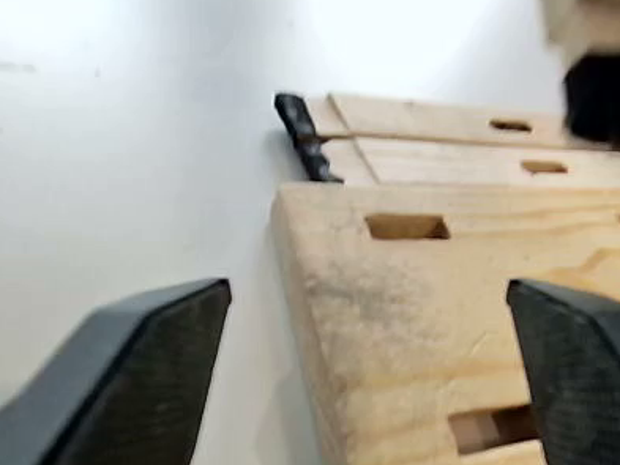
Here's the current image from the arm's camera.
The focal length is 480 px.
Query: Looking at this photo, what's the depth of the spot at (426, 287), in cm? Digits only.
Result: 16.2
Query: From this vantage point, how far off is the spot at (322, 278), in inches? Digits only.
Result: 6.2
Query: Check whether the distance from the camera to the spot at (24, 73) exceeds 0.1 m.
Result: Yes
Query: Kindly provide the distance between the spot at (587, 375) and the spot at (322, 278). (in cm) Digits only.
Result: 10.0
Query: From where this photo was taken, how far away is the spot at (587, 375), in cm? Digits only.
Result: 6.3
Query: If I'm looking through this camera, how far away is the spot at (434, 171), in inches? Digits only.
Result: 8.9
